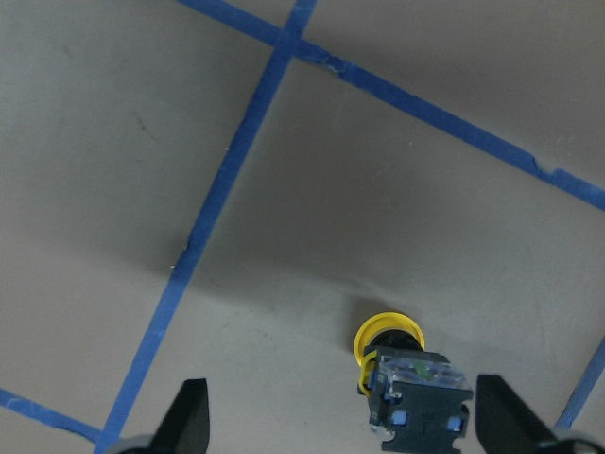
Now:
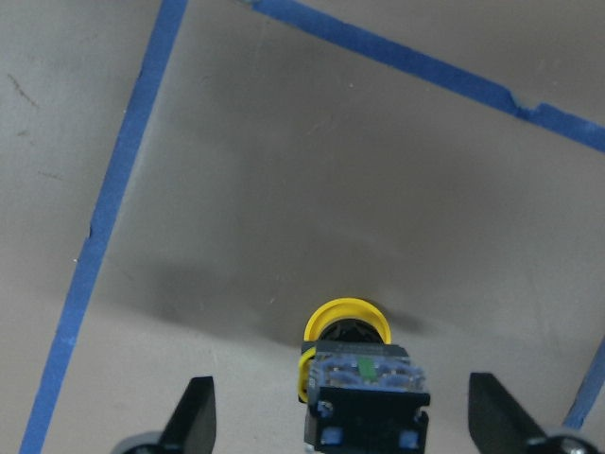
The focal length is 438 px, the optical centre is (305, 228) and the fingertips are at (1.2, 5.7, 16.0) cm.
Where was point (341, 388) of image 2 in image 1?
[409, 383]
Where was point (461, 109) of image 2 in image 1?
[495, 168]
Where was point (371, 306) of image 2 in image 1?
[411, 320]
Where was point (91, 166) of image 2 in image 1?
[194, 192]
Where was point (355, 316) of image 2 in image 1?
[400, 328]
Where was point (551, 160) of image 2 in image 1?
[562, 213]
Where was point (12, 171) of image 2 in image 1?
[129, 191]
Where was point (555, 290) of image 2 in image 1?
[557, 317]
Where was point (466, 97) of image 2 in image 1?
[499, 160]
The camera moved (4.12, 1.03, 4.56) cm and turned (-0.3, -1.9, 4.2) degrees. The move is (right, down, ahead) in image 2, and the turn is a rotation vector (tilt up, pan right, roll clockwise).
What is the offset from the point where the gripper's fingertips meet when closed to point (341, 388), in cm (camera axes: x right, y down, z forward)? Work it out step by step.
Same point in image 1: (409, 383)
Lens distortion: small
Without the rotation = (409, 383) rotated by (0.3, 1.9, -4.2) degrees = (435, 373)
Shift in x = 435 − 341 = 94 px
Pixels from centre = 435 − 305 = 130 px
Depth = (focal length × move right − pixels from centre × move ahead) / shift = (438 × 4.12 − 130 × 4.56) / 94 = (1804.56 − 592.8) / 94 = 1211.76 / 94 = 12.9 cm
Right of the camera = (x − centre x) × depth / focal length = (341 − 305) × 12.9 / 438 = 1.1 cm
Down from the camera = (y − centre y) × depth / focal length = (388 − 228) × 12.9 / 438 = 4.7 cm
From the fingertips = (right, down, depth) − fingertips = (1.1, 4.7, 12.9) − (1.2, 5.7, 16.0) = (-0.1, -1.0, -3.1) cm
Between the fingers? maybe
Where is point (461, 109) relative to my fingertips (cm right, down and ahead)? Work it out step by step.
Same point in image 1: (495, 168)
Lens distortion: small
Without the rotation = (495, 168) rotated by (0.3, 1.9, -4.2) degrees = (508, 150)
Shift in x = 508 − 461 = 47 px
Pixels from centre = 508 − 305 = 203 px
Depth = (focal length × move right − pixels from centre × move ahead) / shift = (438 × 4.12 − 203 × 4.56) / 47 = (1804.56 − 925.68) / 47 = 878.88 / 47 = 18.7 cm
Right of the camera = (x − centre x) × depth / focal length = (461 − 305) × 18.7 / 438 = 6.7 cm
Down from the camera = (y − centre y) × depth / focal length = (109 − 228) × 18.7 / 438 = -5.1 cm
From the fingertips = (right, down, depth) − fingertips = (6.7, -5.1, 18.7) − (1.2, 5.7, 16.0) = (5.5, -10.8, 2.7) cm
Between the fingers? no
